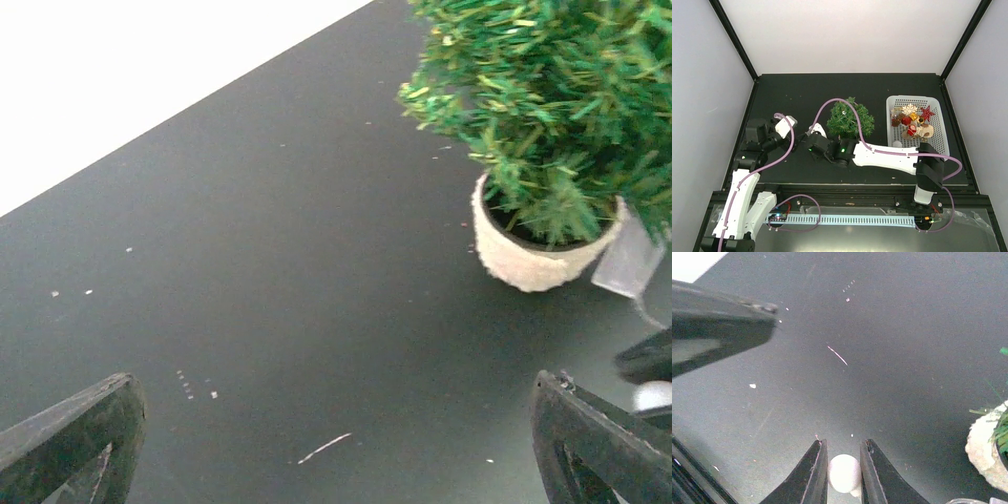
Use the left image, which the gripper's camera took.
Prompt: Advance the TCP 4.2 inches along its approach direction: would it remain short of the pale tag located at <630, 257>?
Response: yes

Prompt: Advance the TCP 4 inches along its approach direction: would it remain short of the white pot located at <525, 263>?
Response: yes

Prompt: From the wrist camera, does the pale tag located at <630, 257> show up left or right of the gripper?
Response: Hmm, right.

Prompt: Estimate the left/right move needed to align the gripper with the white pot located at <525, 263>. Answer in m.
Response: Something like 0.135 meters to the right.

